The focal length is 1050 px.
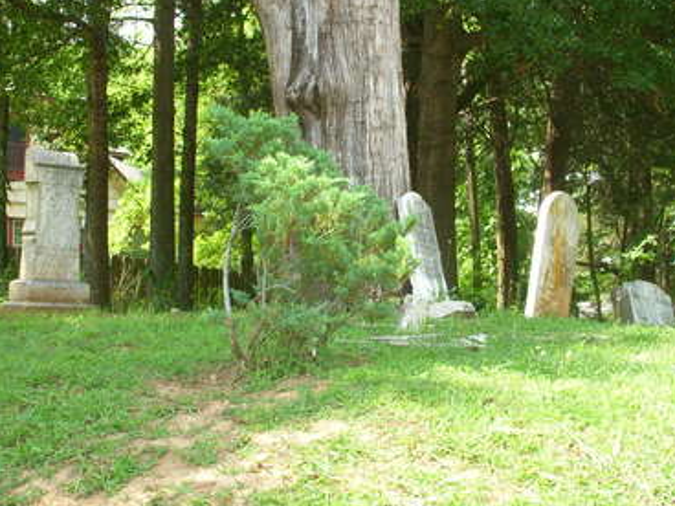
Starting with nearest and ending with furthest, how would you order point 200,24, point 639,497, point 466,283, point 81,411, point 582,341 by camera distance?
point 639,497
point 81,411
point 582,341
point 200,24
point 466,283

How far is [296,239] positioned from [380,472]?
2083 mm

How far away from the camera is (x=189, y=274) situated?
1851 centimetres

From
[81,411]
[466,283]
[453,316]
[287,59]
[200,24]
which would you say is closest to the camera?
[81,411]

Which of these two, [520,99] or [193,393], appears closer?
[193,393]

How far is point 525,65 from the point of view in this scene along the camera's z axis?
18.0 metres

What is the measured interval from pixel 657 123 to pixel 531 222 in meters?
12.0

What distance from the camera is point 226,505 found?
4.77 meters

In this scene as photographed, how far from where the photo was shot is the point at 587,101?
19.2 m

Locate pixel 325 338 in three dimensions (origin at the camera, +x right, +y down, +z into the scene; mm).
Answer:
(-75, 544, 6775)

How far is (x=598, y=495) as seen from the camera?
452 cm

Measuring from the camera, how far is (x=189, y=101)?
19.5m

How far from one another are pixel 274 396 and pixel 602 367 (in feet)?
6.80

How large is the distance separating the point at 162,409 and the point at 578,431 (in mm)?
2348

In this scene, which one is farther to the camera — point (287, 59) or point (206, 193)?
point (287, 59)

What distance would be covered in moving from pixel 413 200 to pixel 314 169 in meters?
2.67

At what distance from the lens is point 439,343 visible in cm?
760

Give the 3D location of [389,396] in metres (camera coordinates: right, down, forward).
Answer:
(0.29, 0.79, 5.82)

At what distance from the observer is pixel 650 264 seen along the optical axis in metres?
25.1

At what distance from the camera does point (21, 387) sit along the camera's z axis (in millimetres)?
6808

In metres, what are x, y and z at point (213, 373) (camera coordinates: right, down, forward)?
(-0.80, 0.78, 6.90)

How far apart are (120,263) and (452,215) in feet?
23.6

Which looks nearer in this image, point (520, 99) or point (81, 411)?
point (81, 411)
